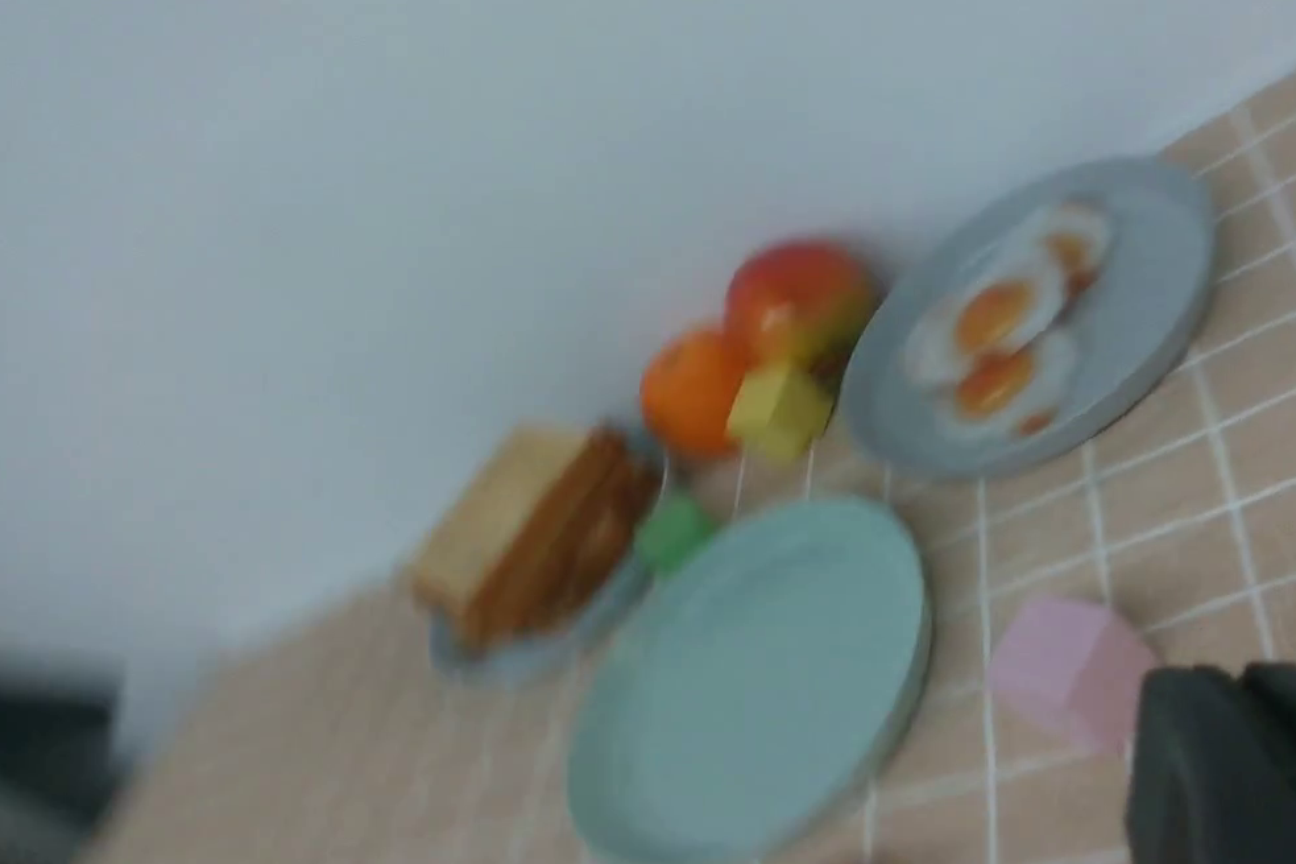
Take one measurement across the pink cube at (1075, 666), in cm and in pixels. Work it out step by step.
Actual size ≈ 4.5 cm
Edges: (1046, 728), (1104, 607)
Size in the image = √((1104 - 1046)² + (728 - 607)²) = 134 px
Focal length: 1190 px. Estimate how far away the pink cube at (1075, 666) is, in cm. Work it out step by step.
Distance = focal length · actual size / size in the image = 1190 · 4.5 / 134 = 40.0 cm
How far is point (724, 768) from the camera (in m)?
0.477
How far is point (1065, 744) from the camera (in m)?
0.392
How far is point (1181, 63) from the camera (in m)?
0.553
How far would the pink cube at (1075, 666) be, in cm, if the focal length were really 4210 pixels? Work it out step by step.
Distance = focal length · actual size / size in the image = 4210 · 4.5 / 134 = 141.4 cm
